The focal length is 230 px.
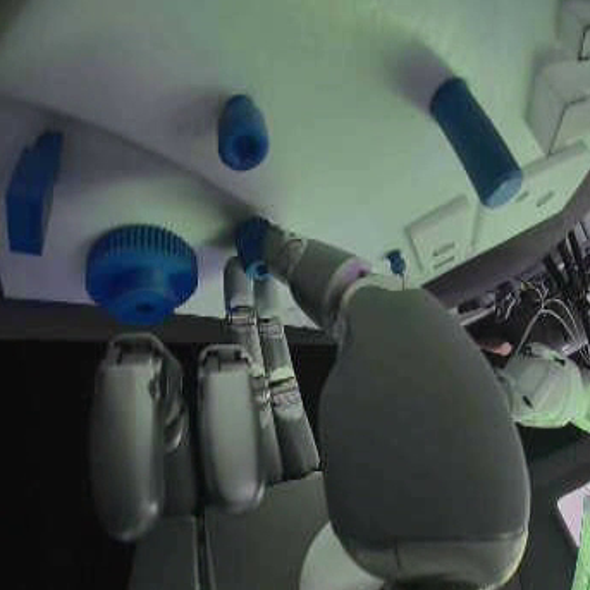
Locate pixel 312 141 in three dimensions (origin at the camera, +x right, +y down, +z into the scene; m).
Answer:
(0.005, -0.045, 0.080)

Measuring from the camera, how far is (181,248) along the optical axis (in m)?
0.109

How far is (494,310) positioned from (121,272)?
1753 mm

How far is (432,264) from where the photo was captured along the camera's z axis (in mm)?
214

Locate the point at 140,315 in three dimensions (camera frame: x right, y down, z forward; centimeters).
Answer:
(-8.7, 0.6, 11.6)

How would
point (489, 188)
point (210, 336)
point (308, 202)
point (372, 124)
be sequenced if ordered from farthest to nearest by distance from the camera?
point (210, 336)
point (308, 202)
point (372, 124)
point (489, 188)

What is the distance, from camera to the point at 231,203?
0.098 meters

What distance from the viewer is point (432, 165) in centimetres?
10.1

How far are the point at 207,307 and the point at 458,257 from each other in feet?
0.849

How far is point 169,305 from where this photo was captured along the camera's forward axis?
0.119m

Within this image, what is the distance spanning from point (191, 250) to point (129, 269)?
0.107ft

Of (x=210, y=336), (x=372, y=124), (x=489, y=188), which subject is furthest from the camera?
(x=210, y=336)

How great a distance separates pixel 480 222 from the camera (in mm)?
167

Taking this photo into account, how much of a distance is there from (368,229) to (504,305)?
1.544 m

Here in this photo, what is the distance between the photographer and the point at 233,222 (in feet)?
0.362

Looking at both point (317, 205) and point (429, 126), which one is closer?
point (429, 126)

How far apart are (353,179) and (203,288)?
11.2 cm

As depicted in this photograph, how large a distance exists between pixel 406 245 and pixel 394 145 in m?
0.107

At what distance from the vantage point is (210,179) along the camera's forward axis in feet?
0.274

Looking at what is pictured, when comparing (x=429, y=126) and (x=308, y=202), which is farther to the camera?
(x=308, y=202)

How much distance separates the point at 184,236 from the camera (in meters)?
0.108

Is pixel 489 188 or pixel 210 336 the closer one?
pixel 489 188

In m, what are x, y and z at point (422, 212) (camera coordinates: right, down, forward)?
(0.084, -0.047, 0.140)
